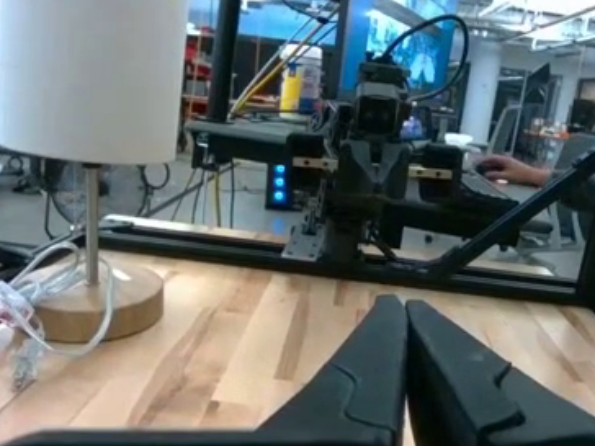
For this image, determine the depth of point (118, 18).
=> 18.5 inches.
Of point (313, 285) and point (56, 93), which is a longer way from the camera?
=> Point (313, 285).
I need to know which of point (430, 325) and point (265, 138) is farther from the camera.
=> Point (265, 138).
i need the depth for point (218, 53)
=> 46.6 inches.
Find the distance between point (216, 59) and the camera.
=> 46.9 inches.
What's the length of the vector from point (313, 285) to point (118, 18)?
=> 16.0 inches.
